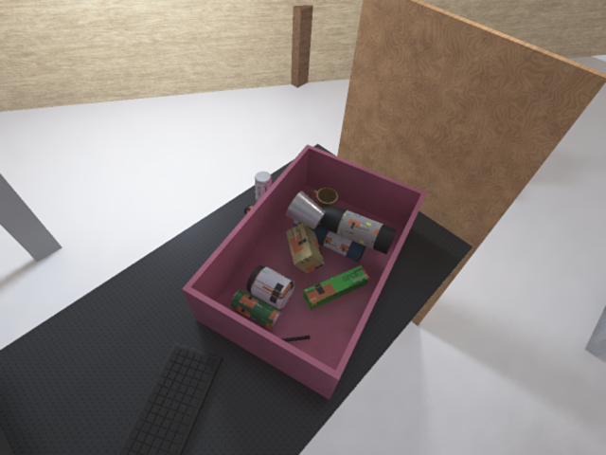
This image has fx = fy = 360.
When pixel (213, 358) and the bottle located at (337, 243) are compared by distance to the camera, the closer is pixel (213, 358).
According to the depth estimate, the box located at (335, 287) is 100.1 cm from the camera.
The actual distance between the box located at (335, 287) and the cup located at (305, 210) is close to 22.7 cm.
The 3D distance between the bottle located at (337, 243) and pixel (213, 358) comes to 46.2 cm.
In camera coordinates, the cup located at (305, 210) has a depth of 99.6 cm.
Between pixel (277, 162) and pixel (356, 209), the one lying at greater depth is pixel (277, 162).
